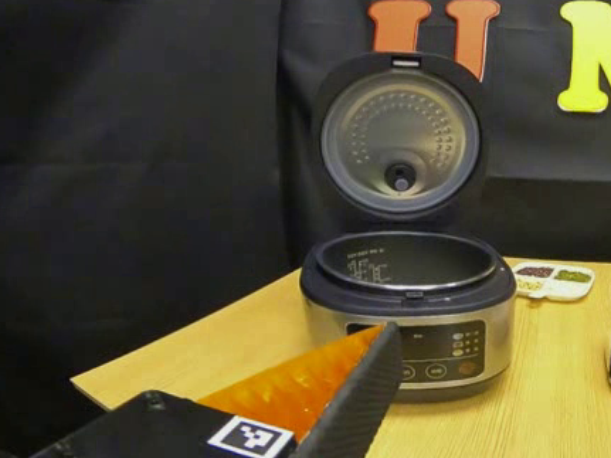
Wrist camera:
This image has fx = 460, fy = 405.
Depth of the point at (372, 145) from the viewer?
A: 102 centimetres
B: 33 centimetres
C: 58 centimetres
C
Range to the point at (163, 107)?
A: 93 centimetres
B: 54 centimetres
A
Would you say the point at (206, 413) is behind the point at (457, 246), depth-wise, from the camera's view?
A: Yes
B: No
B
